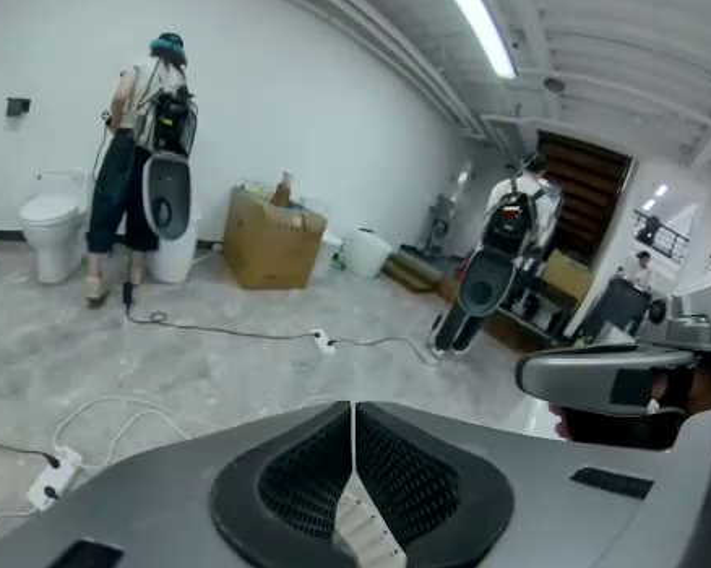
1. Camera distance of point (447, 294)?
3.292m.
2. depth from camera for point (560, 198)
Around 2.480m.
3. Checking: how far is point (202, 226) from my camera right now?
Roughly 1.978m.
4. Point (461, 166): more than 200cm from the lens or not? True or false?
True
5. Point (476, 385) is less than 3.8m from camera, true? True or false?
True
